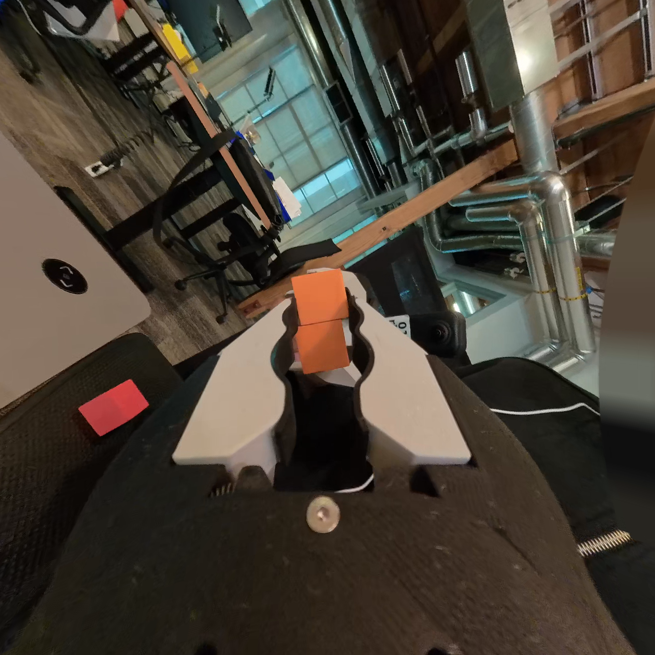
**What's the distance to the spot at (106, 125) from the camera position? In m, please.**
2.12 m

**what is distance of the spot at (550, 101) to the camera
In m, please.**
2.40 m

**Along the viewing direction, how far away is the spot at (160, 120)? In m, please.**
3.75 m

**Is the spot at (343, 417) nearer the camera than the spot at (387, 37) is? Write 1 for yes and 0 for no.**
1

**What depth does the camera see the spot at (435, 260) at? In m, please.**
4.19 m

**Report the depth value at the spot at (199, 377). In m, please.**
0.09 m

